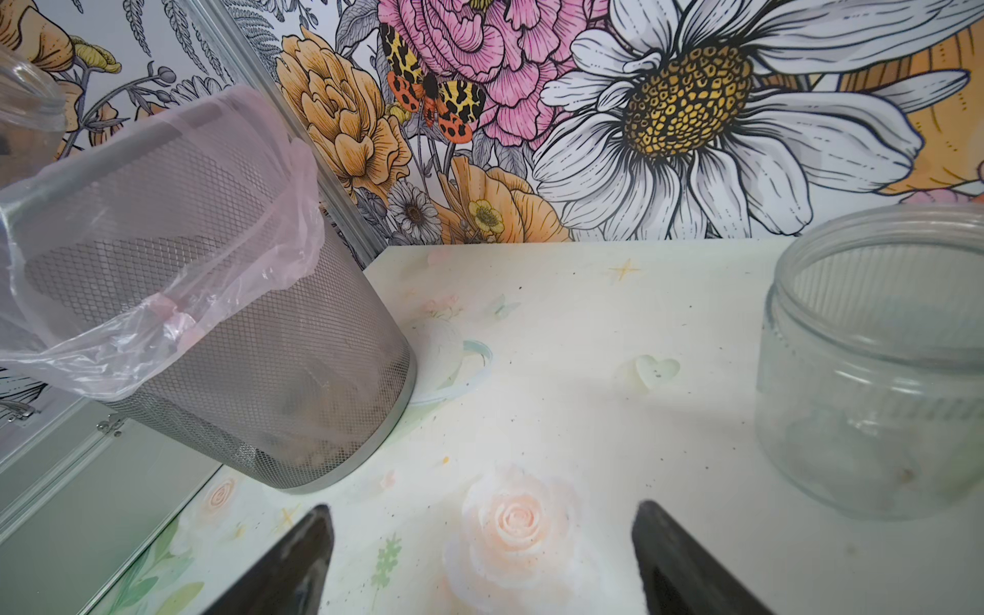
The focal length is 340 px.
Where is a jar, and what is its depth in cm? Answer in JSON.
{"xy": [869, 406], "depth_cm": 12.3}
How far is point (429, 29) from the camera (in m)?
0.39
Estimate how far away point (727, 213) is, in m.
0.35
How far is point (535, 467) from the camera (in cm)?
27.5
